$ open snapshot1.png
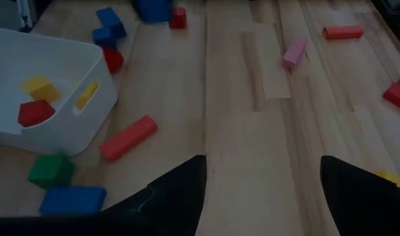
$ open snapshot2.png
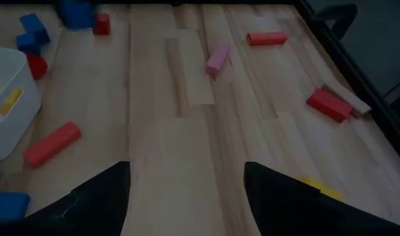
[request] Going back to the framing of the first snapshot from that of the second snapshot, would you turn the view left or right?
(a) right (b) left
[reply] b
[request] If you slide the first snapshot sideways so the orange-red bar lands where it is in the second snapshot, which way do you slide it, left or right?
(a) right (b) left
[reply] b
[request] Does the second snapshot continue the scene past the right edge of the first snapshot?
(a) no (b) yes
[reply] b
